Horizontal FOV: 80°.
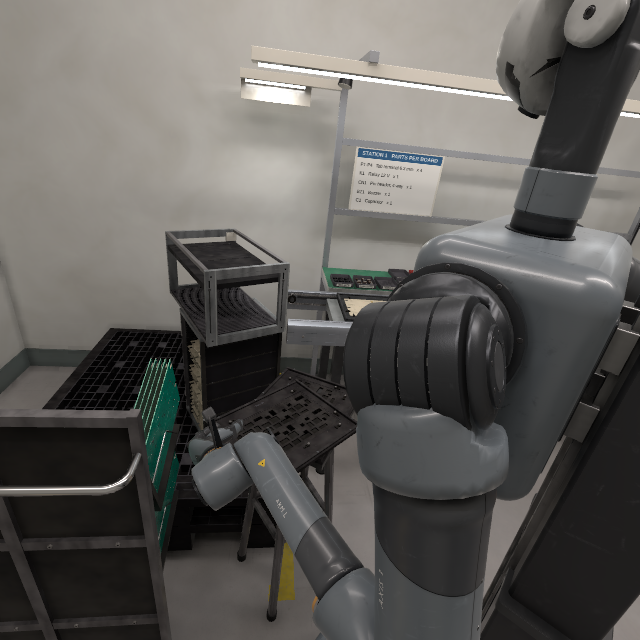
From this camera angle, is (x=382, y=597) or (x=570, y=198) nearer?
(x=382, y=597)

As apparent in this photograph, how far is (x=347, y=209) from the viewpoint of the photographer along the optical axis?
6.236 feet

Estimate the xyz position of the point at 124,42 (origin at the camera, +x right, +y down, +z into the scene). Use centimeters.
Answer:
(-85.5, -121.3, 165.1)

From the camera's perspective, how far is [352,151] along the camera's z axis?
1939 millimetres

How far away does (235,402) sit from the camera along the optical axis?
4.954 ft

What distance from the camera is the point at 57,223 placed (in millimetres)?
1956

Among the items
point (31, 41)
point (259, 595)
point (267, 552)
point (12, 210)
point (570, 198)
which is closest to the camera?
point (570, 198)

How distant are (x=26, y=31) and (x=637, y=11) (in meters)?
2.214

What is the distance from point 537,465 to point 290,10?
2.014 meters

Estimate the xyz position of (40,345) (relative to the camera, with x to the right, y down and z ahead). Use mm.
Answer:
(-1665, 152, 2250)

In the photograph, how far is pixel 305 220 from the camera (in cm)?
207.3

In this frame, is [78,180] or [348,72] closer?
[348,72]

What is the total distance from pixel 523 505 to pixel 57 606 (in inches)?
70.25

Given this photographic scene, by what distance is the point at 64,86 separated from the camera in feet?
5.579

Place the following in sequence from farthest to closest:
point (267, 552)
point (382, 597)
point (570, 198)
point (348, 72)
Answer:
1. point (267, 552)
2. point (348, 72)
3. point (570, 198)
4. point (382, 597)

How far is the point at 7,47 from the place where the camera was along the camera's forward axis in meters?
1.620

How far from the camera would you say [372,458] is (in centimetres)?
26.0

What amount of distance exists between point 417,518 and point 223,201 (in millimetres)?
1978

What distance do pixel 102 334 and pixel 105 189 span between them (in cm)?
85.2

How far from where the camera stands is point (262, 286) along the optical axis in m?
2.220

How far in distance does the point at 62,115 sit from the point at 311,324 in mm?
1540

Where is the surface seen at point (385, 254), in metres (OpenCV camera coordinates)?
(0.382, -0.382, 2.206)

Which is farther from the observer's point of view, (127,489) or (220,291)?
(220,291)
